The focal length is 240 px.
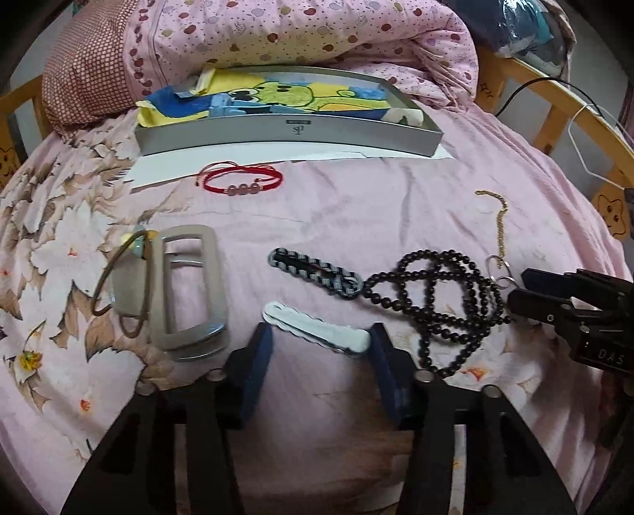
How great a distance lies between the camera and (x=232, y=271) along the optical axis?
0.430 ft

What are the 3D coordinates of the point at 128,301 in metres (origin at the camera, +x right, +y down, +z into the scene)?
(-0.076, 0.014, 0.075)

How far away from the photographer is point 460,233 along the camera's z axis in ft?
0.56

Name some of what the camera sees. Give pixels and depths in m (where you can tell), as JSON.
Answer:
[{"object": "bedsheet", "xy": [356, 206], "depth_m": 0.172}, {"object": "folded quilt", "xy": [317, 35]}, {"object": "shallow grey box", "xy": [289, 136], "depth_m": 0.216}, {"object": "red cord bracelet", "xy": [241, 182]}, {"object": "frog-print cloth", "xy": [293, 94], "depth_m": 0.306}, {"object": "white scalloped clip", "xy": [317, 326], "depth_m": 0.116}]

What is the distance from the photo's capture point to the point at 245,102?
0.695 ft

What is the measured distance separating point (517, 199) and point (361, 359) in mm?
276

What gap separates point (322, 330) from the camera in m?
0.12

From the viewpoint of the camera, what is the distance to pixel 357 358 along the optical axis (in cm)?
11.2

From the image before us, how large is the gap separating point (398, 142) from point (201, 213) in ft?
0.68

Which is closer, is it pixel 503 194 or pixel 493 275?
pixel 493 275

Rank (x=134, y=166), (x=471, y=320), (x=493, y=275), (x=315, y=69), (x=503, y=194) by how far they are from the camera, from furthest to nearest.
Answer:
1. (x=315, y=69)
2. (x=503, y=194)
3. (x=134, y=166)
4. (x=493, y=275)
5. (x=471, y=320)

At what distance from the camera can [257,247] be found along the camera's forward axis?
142mm

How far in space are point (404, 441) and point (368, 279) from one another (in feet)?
0.30

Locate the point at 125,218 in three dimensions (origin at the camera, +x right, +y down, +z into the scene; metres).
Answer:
(-0.151, -0.038, 0.143)

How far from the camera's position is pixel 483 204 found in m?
0.20

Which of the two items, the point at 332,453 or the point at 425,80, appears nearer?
the point at 332,453

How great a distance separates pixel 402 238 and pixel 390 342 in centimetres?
8.6

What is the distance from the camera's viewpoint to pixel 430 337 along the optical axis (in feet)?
0.40
